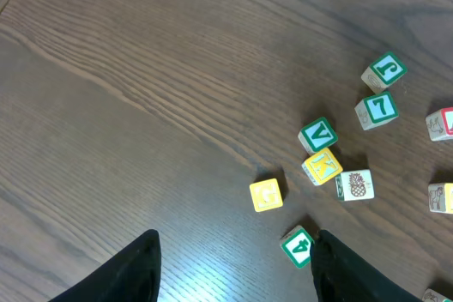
For my lab report, what is the width of the yellow cube at (322, 167)? Use a full sentence.
=> A gripper closing on the yellow cube at (322, 167) needs an opening of about 3.4cm.
